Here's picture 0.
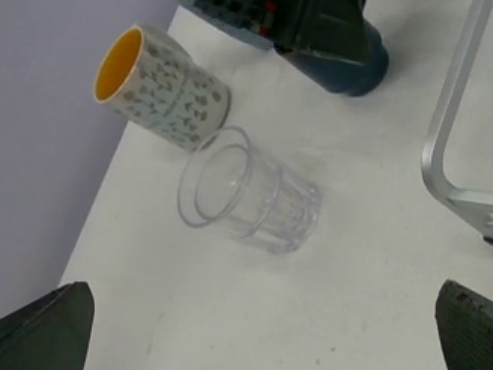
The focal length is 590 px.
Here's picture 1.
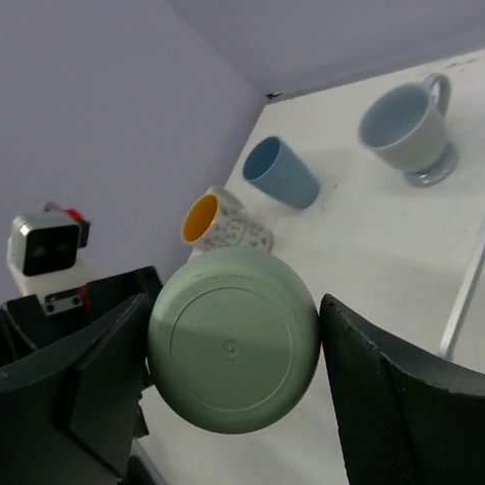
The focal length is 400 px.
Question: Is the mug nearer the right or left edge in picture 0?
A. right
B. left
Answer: B.

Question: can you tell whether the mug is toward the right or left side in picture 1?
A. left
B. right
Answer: B.

